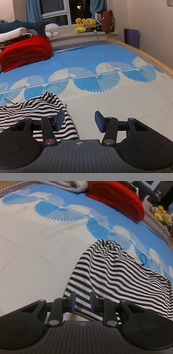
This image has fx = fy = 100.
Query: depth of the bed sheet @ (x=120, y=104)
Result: around 0.385 meters
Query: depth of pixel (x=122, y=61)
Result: around 0.704 meters
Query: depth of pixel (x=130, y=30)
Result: around 1.077 meters
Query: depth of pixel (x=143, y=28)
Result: around 0.982 meters
